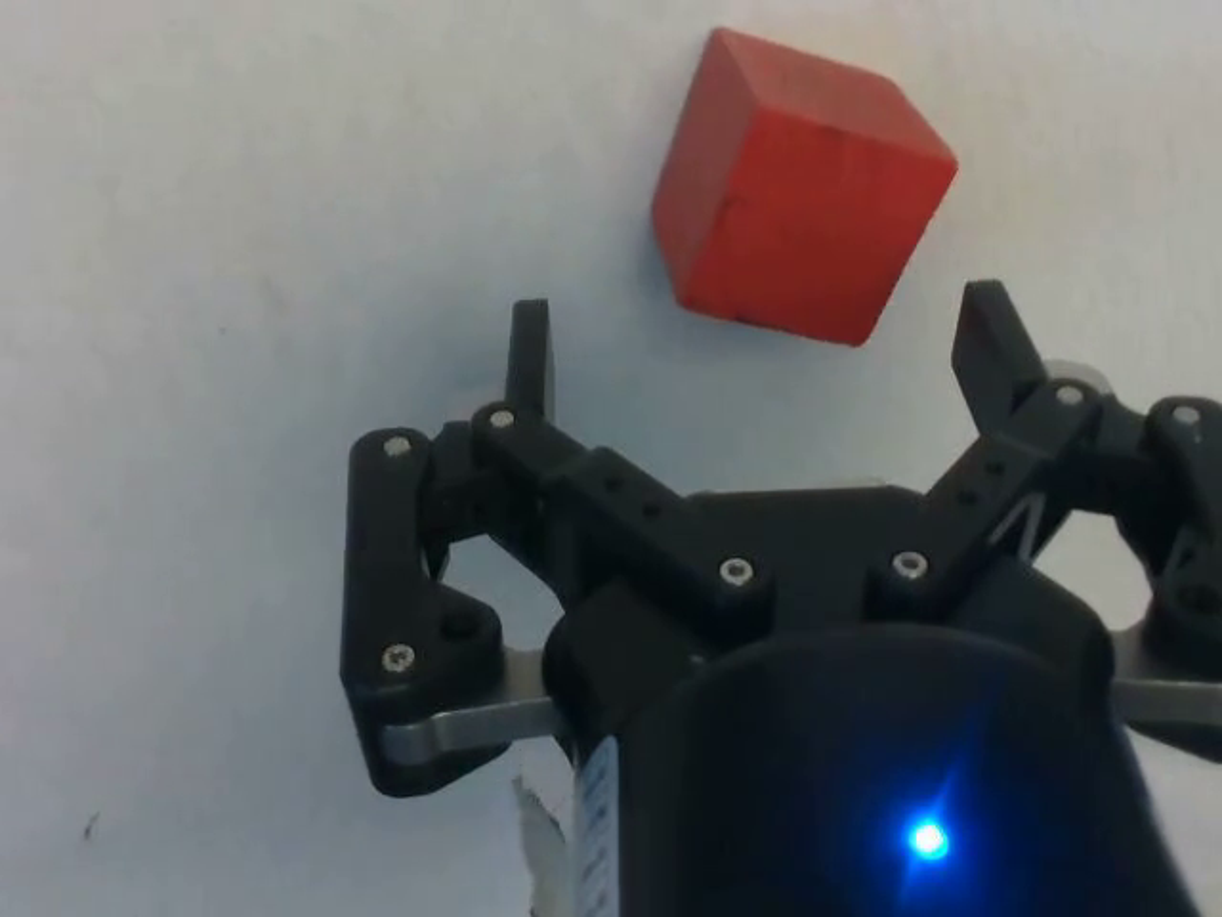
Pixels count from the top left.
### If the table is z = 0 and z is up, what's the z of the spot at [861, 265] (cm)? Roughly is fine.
5

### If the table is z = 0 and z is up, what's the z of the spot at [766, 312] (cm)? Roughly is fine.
5

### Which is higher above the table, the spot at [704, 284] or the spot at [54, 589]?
spot at [704, 284]

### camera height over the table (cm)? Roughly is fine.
27

